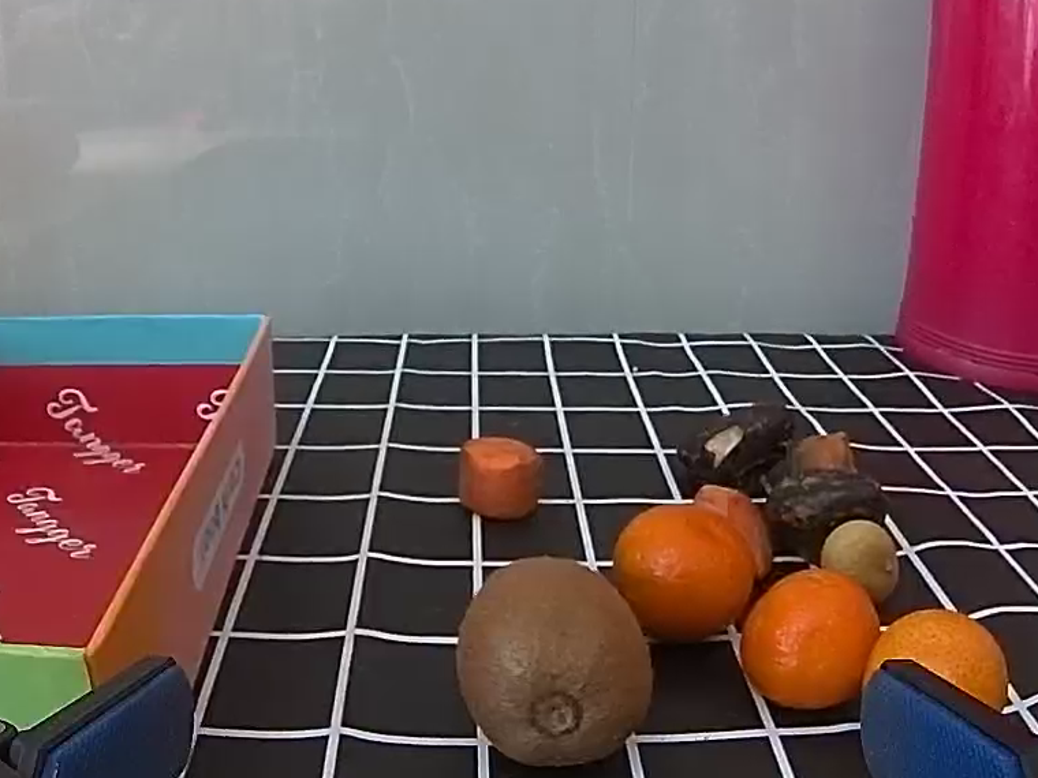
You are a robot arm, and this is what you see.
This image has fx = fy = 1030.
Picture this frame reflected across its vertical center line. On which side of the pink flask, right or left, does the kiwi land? right
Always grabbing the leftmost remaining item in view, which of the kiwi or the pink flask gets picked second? the pink flask
